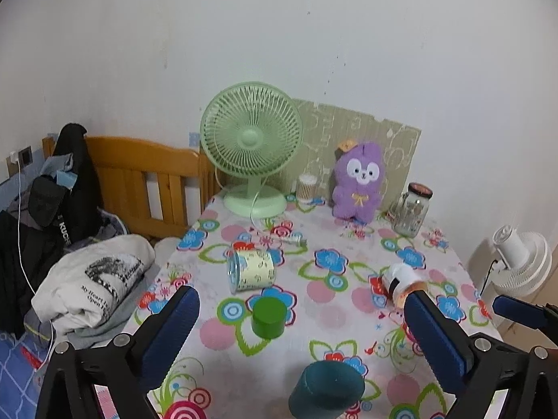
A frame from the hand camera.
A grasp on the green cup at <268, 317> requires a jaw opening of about 0.048 meters.
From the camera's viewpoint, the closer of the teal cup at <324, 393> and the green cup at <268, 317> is the teal cup.
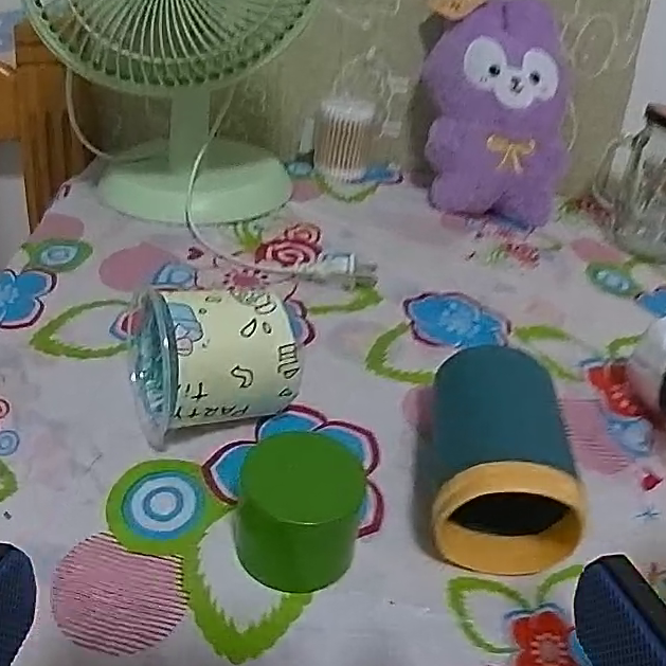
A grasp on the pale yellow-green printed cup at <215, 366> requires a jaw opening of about 0.065 meters.
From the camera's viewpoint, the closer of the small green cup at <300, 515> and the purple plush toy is the small green cup.
